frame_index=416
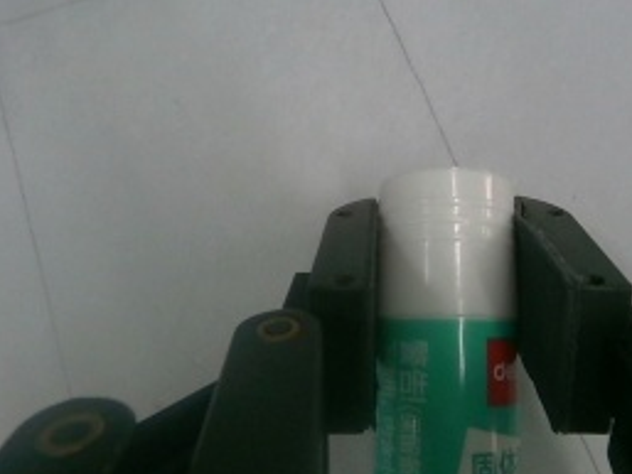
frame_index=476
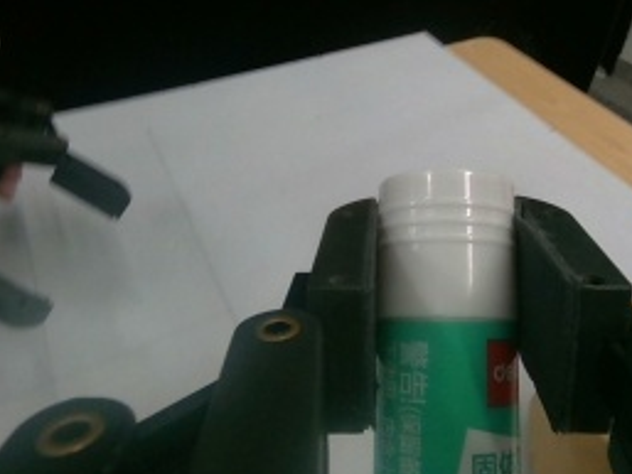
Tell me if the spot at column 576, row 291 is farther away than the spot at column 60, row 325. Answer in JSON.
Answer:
{"result": false}
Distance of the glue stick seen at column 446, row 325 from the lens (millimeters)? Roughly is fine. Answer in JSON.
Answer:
{"result_mm": 72}
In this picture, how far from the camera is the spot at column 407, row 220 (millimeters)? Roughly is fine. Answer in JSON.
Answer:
{"result_mm": 79}
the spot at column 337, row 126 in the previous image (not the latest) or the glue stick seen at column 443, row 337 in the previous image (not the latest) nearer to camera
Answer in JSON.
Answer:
{"result": "glue stick seen at column 443, row 337 in the previous image (not the latest)"}
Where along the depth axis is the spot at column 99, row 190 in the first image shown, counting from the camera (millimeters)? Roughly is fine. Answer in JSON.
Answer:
{"result_mm": 126}
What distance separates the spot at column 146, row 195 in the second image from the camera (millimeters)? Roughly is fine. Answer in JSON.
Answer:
{"result_mm": 386}
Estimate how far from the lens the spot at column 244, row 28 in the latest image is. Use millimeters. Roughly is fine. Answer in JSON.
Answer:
{"result_mm": 819}
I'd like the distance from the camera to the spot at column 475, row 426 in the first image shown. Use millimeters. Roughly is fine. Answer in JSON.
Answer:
{"result_mm": 69}
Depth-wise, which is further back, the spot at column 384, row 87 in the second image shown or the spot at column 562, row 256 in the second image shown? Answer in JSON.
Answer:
{"result": "spot at column 384, row 87 in the second image shown"}
